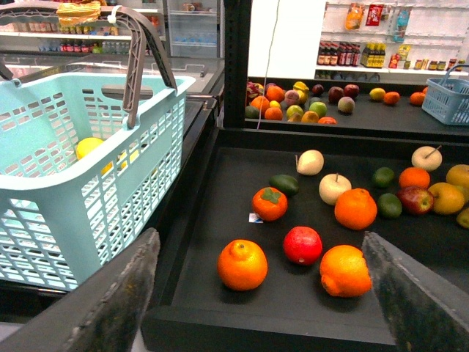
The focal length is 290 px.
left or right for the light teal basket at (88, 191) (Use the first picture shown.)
left

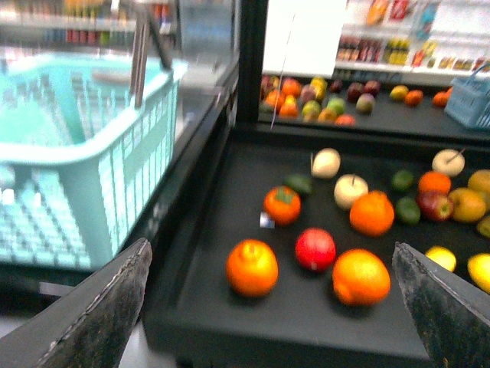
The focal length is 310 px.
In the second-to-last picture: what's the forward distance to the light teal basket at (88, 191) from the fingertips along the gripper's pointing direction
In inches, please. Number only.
6.3

